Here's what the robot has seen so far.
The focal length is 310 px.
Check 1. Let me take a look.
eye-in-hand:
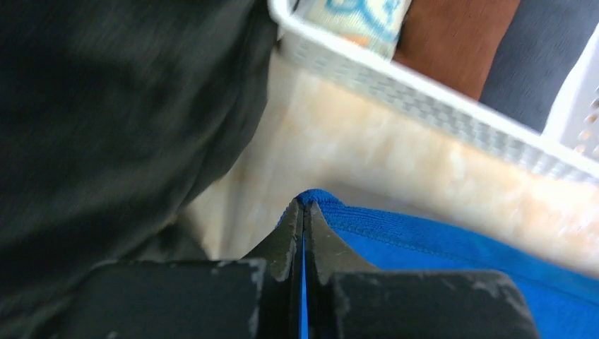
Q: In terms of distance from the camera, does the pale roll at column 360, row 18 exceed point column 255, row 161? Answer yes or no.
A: no
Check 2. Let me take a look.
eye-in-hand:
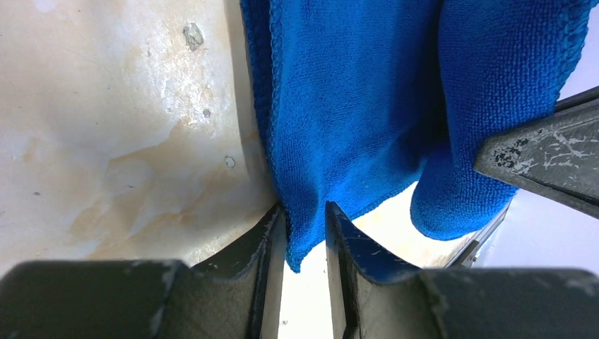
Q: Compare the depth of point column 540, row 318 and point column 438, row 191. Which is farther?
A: Between point column 540, row 318 and point column 438, row 191, the greater distance from the camera belongs to point column 438, row 191.
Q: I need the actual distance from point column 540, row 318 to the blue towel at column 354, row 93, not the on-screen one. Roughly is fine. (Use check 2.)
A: The direct distance between point column 540, row 318 and the blue towel at column 354, row 93 works out to 127 mm.
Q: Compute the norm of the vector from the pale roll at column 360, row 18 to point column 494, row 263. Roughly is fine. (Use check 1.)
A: Point column 494, row 263 lies at a distance from the pale roll at column 360, row 18 of about 209 mm.
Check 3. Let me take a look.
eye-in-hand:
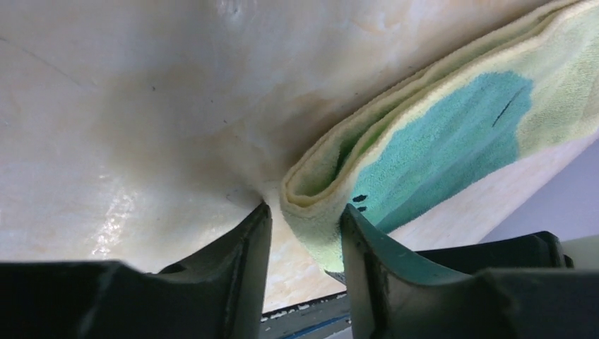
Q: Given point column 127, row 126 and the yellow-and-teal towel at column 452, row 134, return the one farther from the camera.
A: Between the yellow-and-teal towel at column 452, row 134 and point column 127, row 126, the one that lies farther from the camera is the yellow-and-teal towel at column 452, row 134.
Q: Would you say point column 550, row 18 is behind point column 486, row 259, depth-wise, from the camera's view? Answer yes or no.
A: no
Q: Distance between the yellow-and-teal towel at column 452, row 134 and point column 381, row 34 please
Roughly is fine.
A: The yellow-and-teal towel at column 452, row 134 and point column 381, row 34 sit about 82 mm from each other.
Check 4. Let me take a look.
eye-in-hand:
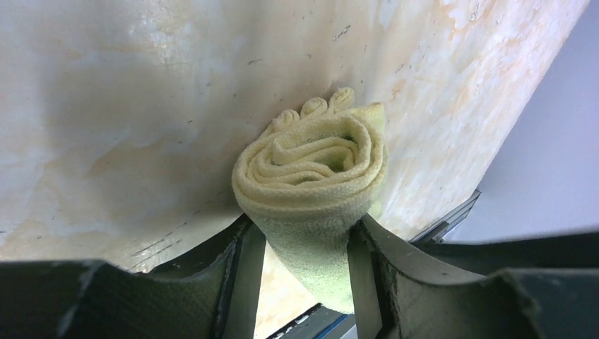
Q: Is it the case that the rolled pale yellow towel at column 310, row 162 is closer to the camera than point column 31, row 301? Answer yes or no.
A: no
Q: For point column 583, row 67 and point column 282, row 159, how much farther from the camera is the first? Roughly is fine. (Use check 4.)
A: The camera's distance to point column 583, row 67 is greater than its distance to point column 282, row 159 by 436 mm.
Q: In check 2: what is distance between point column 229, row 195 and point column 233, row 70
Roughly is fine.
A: The vector from point column 229, row 195 to point column 233, row 70 has a length of 50 mm.
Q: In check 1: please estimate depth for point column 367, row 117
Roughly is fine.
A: Along the camera's viewing axis, point column 367, row 117 is 253 mm out.
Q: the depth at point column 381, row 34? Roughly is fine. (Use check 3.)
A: Along the camera's viewing axis, point column 381, row 34 is 114 mm out.
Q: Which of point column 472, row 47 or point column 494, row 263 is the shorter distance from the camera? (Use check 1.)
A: Comparing point column 472, row 47 with point column 494, row 263, the nearer to the camera is point column 472, row 47.
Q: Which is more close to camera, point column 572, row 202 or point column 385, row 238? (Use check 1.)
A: The nearer to the camera, of point column 572, row 202 and point column 385, row 238, is point column 385, row 238.
